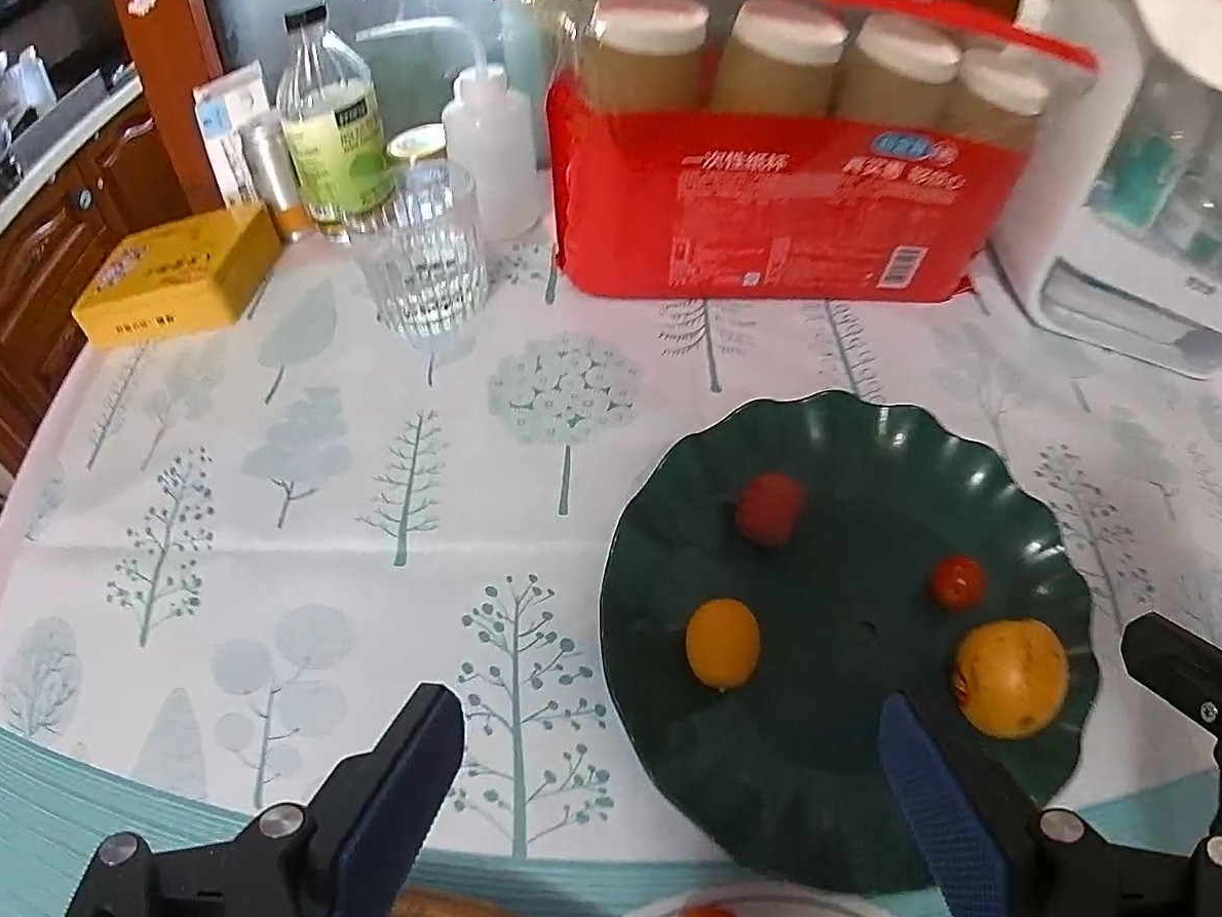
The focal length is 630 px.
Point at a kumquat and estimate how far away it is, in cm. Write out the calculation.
Position in the image: (722, 641)
Opposite edges: (720, 599), (726, 690)
Size in the image = √((726 - 720)² + (690 - 599)²) = 91 px
Physical size ≈ 3.7 cm
Depth = focal length · physical size / size in the image = 630 · 3.7 / 91 = 25.6 cm
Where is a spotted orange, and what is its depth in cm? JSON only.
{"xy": [1014, 677], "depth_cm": 22.1}
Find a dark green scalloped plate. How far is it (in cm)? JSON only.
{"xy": [772, 789], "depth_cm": 24.1}
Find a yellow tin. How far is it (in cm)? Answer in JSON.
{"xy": [176, 274], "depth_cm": 33.7}
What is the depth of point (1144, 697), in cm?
27.0
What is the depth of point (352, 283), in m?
0.392
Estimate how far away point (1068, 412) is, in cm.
36.6
